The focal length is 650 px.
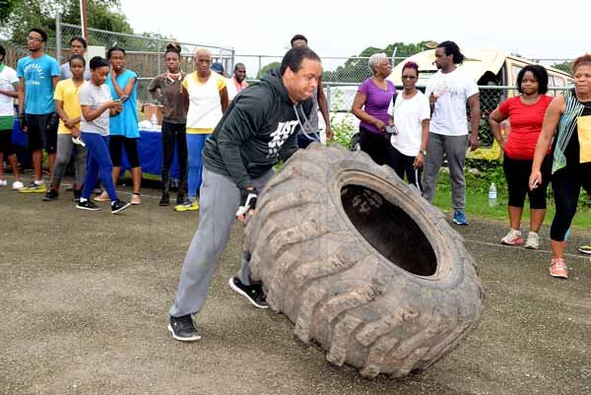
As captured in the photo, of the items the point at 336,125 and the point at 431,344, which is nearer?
the point at 431,344

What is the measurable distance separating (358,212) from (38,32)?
6.38 metres

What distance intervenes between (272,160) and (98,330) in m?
1.55

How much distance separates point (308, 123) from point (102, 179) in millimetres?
4386

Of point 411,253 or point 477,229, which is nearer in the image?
point 411,253

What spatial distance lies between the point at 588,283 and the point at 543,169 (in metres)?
1.44

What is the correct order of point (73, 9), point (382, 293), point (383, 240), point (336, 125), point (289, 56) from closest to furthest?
point (382, 293), point (289, 56), point (383, 240), point (336, 125), point (73, 9)

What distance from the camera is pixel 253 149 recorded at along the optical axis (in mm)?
4047

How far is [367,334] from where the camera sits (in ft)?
10.1

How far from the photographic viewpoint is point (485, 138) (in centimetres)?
1091

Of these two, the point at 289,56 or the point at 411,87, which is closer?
the point at 289,56

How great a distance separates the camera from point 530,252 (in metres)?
6.61

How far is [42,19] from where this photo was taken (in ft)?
126

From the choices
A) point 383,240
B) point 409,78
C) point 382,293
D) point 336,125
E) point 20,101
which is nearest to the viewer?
point 382,293

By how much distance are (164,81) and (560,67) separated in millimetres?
15271

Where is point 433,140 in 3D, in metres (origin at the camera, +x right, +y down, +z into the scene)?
(1.64, -0.68, 7.71)

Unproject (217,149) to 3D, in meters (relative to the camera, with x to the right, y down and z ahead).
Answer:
(-0.49, -0.30, 4.04)

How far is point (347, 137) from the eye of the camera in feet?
37.0

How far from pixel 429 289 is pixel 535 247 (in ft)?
12.8

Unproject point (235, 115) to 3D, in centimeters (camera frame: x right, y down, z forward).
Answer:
(-35, -48, 379)

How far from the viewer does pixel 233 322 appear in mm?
4383

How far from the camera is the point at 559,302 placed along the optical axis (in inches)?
200

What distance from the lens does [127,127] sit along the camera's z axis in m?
8.45
